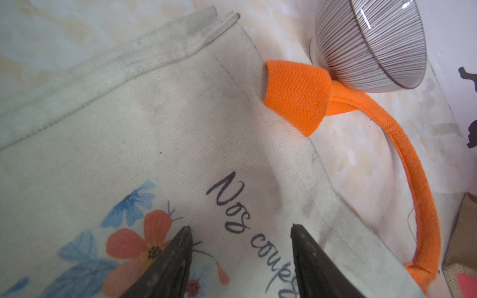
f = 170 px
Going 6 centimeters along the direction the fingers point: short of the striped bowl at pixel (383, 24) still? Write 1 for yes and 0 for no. 1
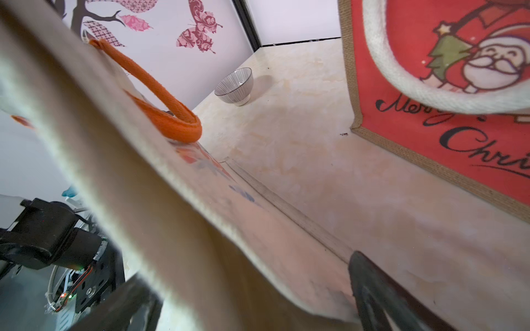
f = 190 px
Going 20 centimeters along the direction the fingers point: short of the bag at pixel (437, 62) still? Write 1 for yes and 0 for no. 0
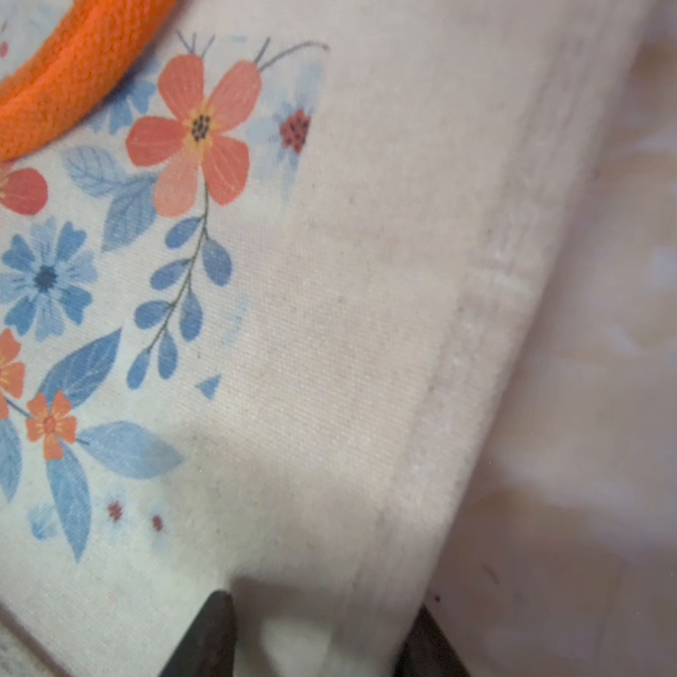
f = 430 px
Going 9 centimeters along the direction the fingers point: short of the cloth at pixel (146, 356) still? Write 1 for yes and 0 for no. 0
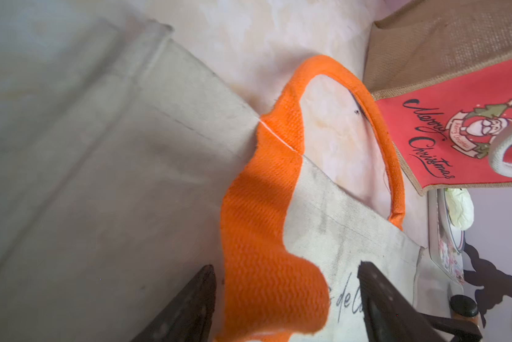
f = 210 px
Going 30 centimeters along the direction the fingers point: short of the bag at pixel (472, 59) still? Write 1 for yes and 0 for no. 0
